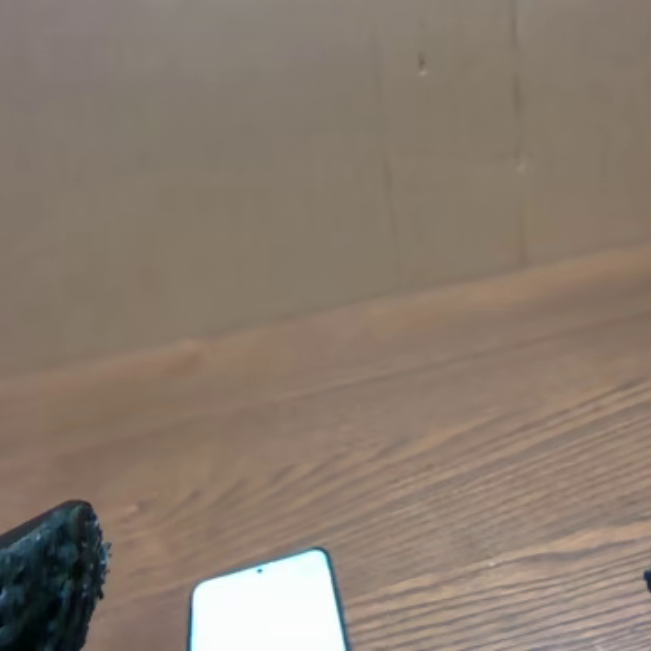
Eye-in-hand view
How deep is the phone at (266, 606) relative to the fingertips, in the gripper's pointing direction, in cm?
13.4 cm

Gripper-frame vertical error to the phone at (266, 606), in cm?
18.6 cm down

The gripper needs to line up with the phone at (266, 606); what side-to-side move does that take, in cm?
6.2 cm left

